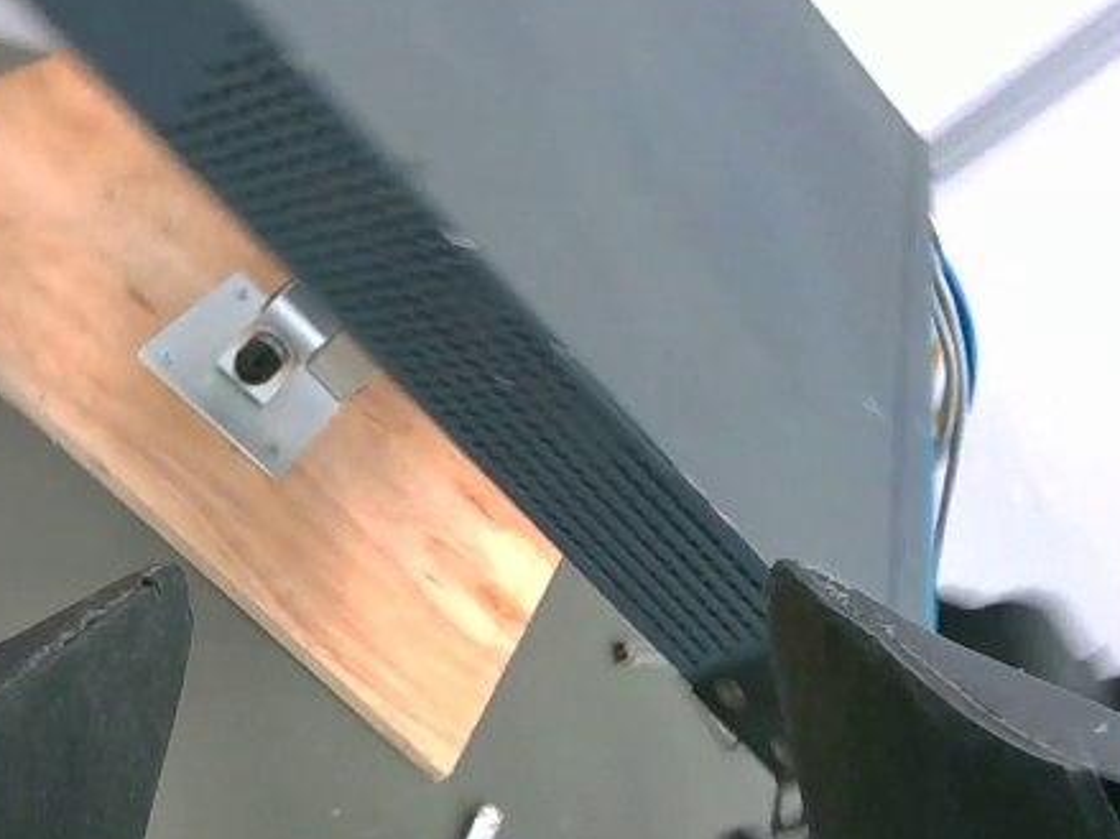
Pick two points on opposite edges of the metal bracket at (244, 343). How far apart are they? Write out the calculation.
Physical span ≈ 9.9 cm
Opposite edges: (199, 302), (329, 420)
Span in pixels = √((329 − 199)² + (420 − 302)²) = 176 px
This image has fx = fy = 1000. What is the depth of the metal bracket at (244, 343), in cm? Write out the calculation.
Depth = focal length × physical span / span in pixels = 1000 × 9.9 / 176 = 56.2 cm
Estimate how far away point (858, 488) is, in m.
0.288
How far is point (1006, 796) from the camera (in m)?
0.081
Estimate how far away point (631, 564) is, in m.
0.248
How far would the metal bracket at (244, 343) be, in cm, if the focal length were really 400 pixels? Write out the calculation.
Depth = focal length × physical span / span in pixels = 400 × 9.9 / 176 = 22.5 cm
